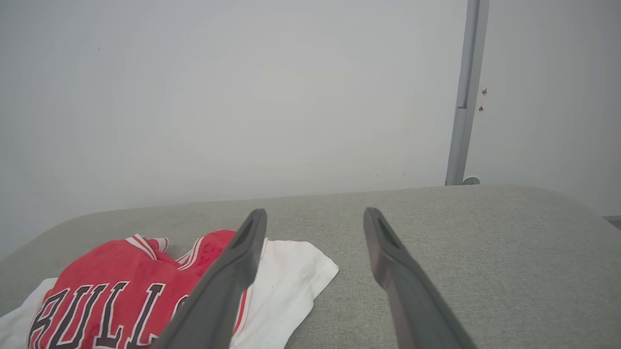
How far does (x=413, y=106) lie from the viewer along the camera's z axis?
51.9 cm

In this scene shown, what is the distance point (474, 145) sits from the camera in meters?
0.577

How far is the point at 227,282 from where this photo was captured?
0.240 feet

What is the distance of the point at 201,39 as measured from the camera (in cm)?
50.1

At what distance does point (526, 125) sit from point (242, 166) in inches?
27.17

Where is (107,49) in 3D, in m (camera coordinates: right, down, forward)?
(-0.456, -0.284, 0.525)

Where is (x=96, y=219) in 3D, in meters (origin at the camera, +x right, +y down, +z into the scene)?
(-0.484, 0.103, 0.532)

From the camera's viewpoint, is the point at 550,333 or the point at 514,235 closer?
the point at 550,333

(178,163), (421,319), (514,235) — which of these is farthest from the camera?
(178,163)

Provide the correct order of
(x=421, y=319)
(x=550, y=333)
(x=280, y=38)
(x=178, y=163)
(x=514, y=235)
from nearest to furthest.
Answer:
(x=421, y=319)
(x=550, y=333)
(x=514, y=235)
(x=280, y=38)
(x=178, y=163)

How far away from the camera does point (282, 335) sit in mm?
210

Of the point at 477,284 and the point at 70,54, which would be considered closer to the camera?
the point at 477,284

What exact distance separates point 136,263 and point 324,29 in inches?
19.34

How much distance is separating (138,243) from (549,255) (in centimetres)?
48.7

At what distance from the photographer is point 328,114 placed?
21.43 inches

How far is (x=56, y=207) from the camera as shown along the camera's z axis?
0.740 m

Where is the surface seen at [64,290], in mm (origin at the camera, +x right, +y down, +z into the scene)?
(-233, 111, 217)

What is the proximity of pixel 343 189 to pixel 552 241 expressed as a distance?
15.83 inches

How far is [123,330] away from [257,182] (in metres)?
0.454

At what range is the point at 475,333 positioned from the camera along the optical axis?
0.204 m

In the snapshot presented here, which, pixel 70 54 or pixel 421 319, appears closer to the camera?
pixel 421 319

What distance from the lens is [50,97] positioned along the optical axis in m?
0.587

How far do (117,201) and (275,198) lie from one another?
557 mm
